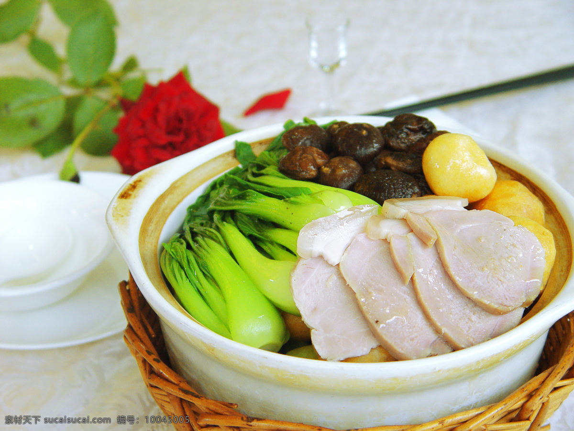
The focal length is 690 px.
what's the gap in depth from the sliced cured meat located at x=388, y=301 to the spot at pixel x=476, y=196
Answer in cm. Digits only.
7
Is the dark brown mushroom cap located at x=387, y=186 less than 70cm away from where the picture was taken? Reply YES or NO.
YES.
What distance is the golden gluten ball located at x=458, y=167 from the camera at, in cm? Digits only.
36
what depth is the spot at pixel x=399, y=168 at
Answer in cm. Digits only.
38
Give the 3D distance separating the golden gluten ball located at x=458, y=167 and the sliced cured meat located at x=388, y=301. Answer in cm. Digits only.
9
So how far away from us is the spot at pixel x=390, y=340 in this picture, in cm? Digits only.
30
